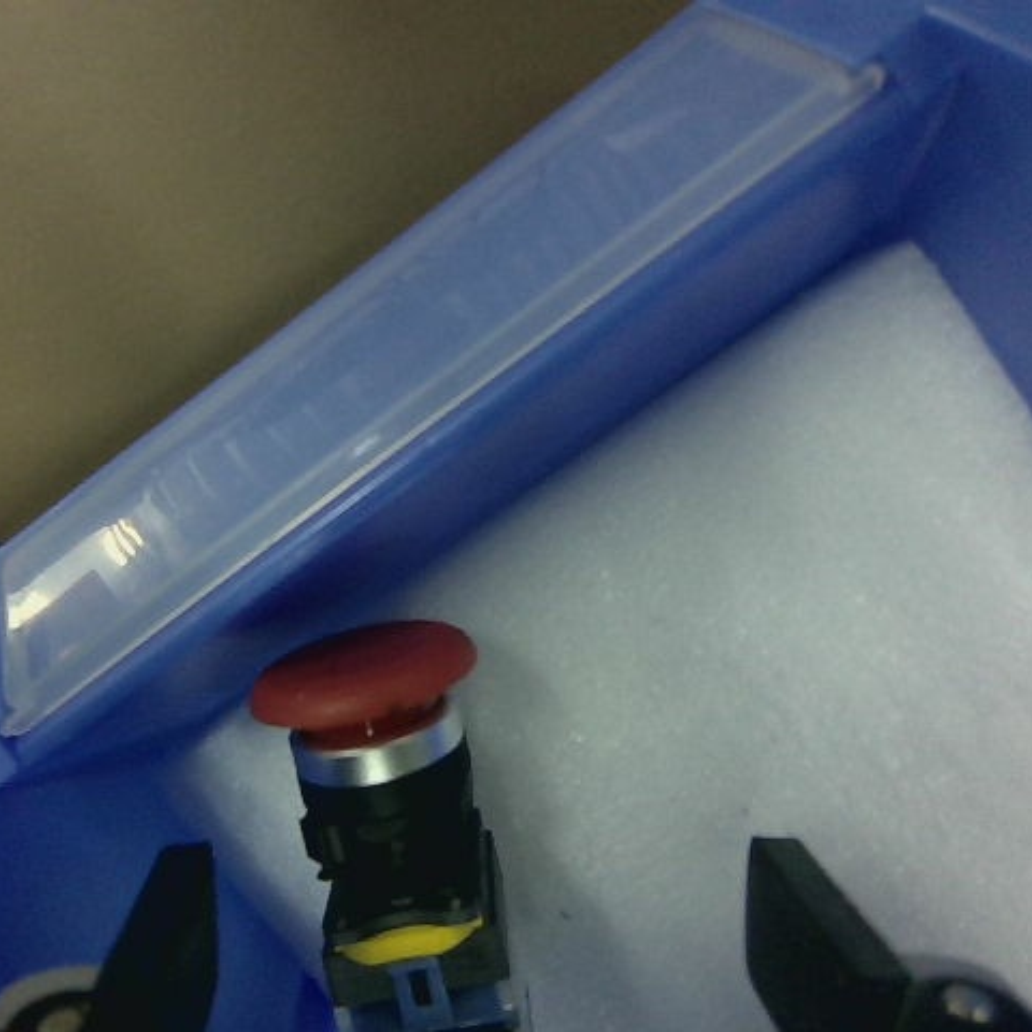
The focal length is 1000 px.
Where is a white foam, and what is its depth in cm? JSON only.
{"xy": [785, 613], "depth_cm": 19.3}
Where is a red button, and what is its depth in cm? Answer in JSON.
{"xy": [370, 682], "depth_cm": 15.6}
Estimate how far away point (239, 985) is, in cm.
18.5
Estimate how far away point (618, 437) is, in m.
0.19
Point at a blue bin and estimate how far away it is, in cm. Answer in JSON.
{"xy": [770, 140], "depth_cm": 13.8}
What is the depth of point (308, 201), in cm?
20.6
